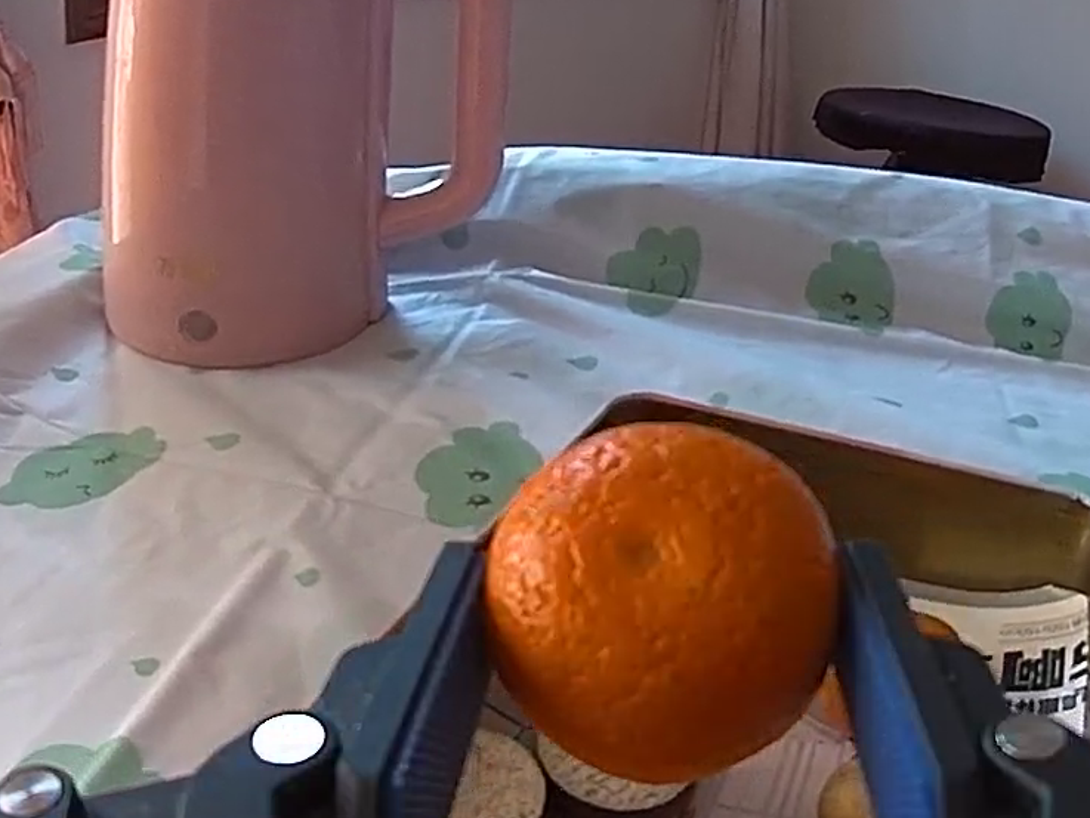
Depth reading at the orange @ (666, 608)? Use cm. 9.8
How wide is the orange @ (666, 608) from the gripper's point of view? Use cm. 4.2
